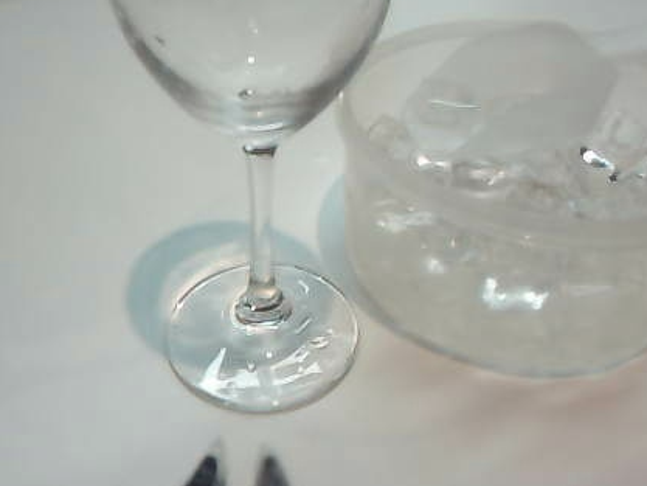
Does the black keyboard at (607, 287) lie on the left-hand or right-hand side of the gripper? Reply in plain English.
I don't see the black keyboard anywhere in the frame.
